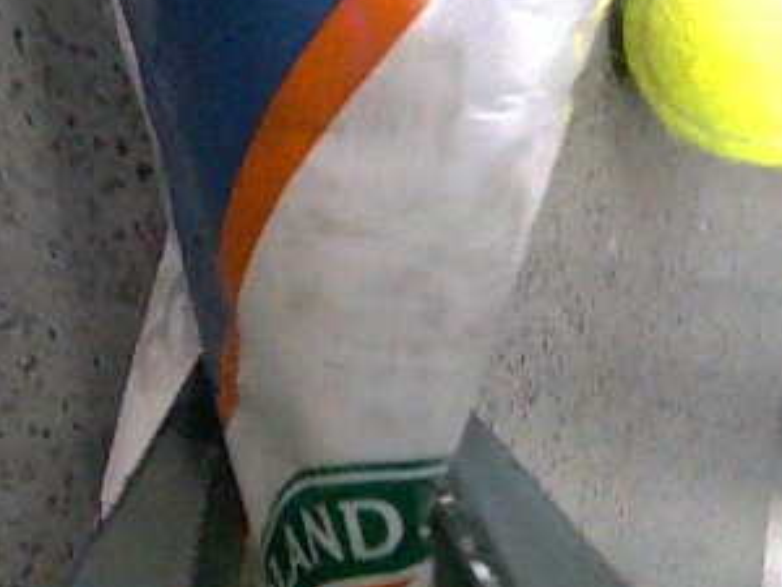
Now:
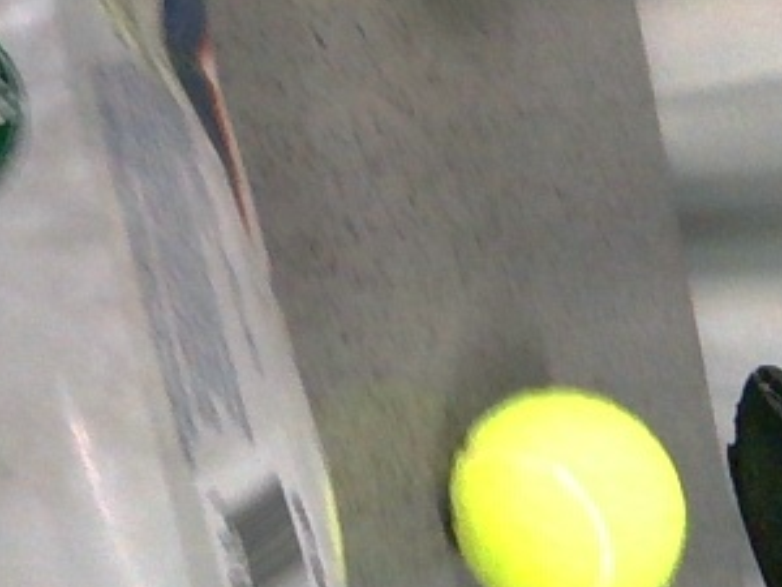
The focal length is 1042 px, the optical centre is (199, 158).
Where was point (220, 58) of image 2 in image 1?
hidden
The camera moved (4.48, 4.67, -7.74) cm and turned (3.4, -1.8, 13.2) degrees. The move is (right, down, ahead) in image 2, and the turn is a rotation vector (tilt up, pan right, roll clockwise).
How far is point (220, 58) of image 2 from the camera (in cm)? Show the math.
Match in image 1: hidden, so can't triangulate
Depth ≈ 27.1 cm
